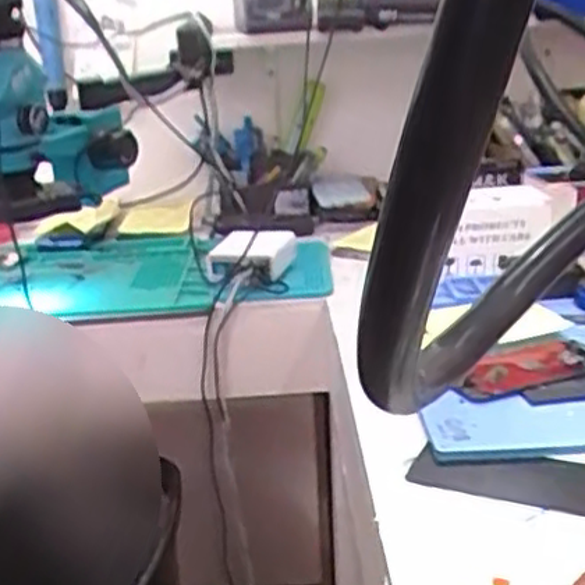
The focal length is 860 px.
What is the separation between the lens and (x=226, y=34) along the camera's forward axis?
122.2cm

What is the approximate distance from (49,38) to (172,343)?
1.829 ft

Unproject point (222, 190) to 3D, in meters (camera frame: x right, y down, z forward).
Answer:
(-0.110, -0.159, 1.343)

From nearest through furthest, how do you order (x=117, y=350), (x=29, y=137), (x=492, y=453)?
(x=492, y=453) < (x=29, y=137) < (x=117, y=350)

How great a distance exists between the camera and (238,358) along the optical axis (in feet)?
3.338

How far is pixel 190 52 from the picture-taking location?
1138 millimetres

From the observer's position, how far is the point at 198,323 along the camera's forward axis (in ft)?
3.315

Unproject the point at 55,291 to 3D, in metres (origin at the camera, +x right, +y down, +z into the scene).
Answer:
(-0.323, -0.001, 1.156)

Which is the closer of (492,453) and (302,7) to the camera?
(492,453)

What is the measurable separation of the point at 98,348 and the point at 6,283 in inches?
7.00

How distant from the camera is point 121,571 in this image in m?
1.303

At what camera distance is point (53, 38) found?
128.7 cm

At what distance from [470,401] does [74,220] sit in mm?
765

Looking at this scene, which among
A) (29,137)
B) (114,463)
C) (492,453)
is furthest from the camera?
(114,463)

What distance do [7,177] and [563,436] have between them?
64.4cm

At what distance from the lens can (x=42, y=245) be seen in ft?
4.107

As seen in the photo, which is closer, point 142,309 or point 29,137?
point 29,137

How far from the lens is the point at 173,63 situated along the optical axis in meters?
1.168

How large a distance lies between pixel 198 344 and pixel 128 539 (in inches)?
17.82

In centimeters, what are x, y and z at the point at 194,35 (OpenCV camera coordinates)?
(-13.1, -34.1, 115.4)

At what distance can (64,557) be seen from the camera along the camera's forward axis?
1.314 m

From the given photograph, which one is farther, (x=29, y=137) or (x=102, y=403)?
(x=102, y=403)

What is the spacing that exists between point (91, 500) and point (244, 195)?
20.82 inches
